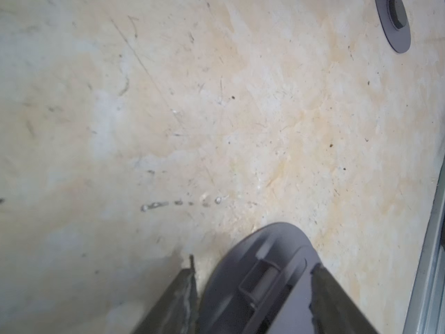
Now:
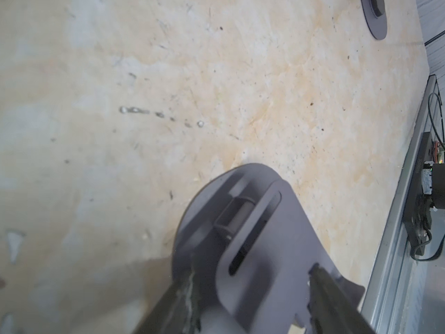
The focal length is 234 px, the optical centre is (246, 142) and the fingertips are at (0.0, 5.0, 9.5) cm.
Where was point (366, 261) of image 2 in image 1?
[401, 296]
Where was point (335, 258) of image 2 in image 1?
[365, 303]
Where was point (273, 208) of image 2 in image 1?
[300, 273]
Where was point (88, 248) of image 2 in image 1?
out of view
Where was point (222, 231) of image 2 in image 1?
[246, 297]
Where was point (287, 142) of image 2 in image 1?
[307, 193]
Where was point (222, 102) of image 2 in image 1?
[238, 172]
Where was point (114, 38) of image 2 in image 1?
[132, 141]
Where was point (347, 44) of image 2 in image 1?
[366, 69]
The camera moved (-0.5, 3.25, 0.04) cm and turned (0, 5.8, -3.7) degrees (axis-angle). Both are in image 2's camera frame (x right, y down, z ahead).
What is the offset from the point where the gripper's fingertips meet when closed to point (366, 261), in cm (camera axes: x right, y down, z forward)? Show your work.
Match in image 1: (401, 296)
Lens distortion: small
Without the rotation = (401, 296) rotated by (0, -5.8, 3.7) degrees = (360, 296)
Disparity in y = 296 - 261 = 35 px
Pixels from centre = 296 - 142 = 154 px
Depth = (focal length · move down - pixels from centre · move ahead) / disparity = (234 · 3.25 - 154 · 0.04) / 35 = (760.5 - 6.16) / 35 = 754.34 / 35 = 21.6 cm
Right of the camera ≈ 11.0 cm
Down from the camera ≈ 10.1 cm
From the fingertips = (right, down, depth) - fingertips = (11.0, 10.1, 21.6) - (0.0, 5.0, 9.5) = (11.0, 5.1, 12.1) cm
Between the fingers? no
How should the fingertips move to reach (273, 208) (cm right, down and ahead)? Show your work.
Match in image 1: (300, 273)
Lens distortion: small
Without the rotation = (300, 273) rotated by (0, -5.8, 3.7) degrees = (267, 273)
Disparity in y = 273 - 208 = 65 px
Pixels from centre = 273 - 142 = 131 px
Depth = (focal length · move down - pixels from centre · move ahead) / disparity = (234 · 3.25 - 131 · 0.04) / 65 = (760.5 - 5.24) / 65 = 755.26 / 65 = 11.6 cm
Right of the camera ≈ 1.3 cm
Down from the camera ≈ 3.0 cm
From the fingertips = (right, down, depth) - fingertips = (1.3, 3.0, 11.6) - (0.0, 5.0, 9.5) = (1.3, -2.0, 2.1) cm
Between the fingers? no
